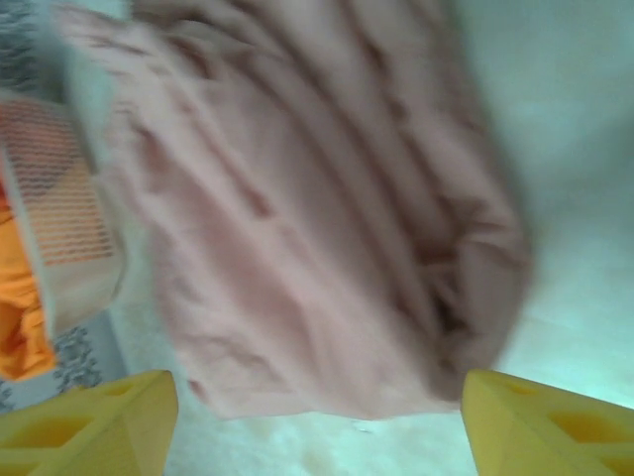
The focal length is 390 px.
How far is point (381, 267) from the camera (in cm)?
14.6
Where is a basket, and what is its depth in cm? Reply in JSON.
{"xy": [73, 253], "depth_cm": 48.2}
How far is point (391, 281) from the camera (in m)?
0.146
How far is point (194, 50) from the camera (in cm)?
16.6
